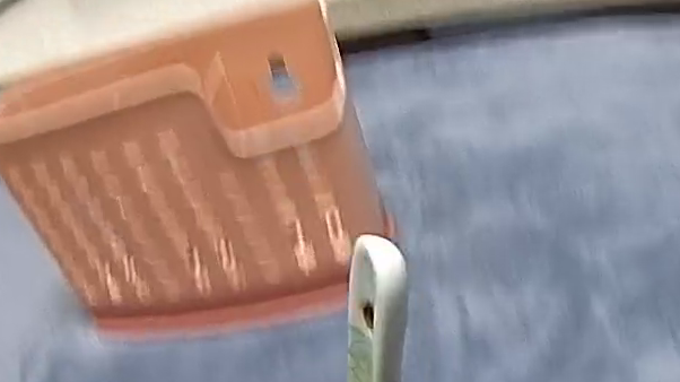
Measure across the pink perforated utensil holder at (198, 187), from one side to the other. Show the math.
True size ≈ 15.5 cm
Edges: (142, 46), (222, 328)
Size in the image = √((222 - 142)² + (328 - 46)²) = 293 px
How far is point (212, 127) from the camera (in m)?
0.291
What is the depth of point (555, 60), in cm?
49.3
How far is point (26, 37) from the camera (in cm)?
71.3
